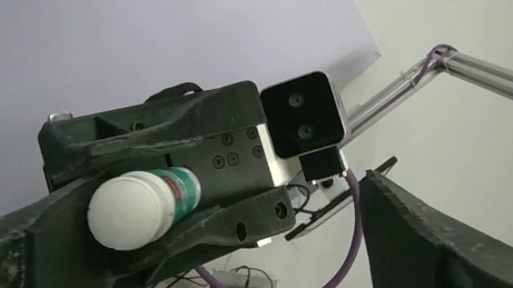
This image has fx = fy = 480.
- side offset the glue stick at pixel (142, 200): Left by 0.9 inches
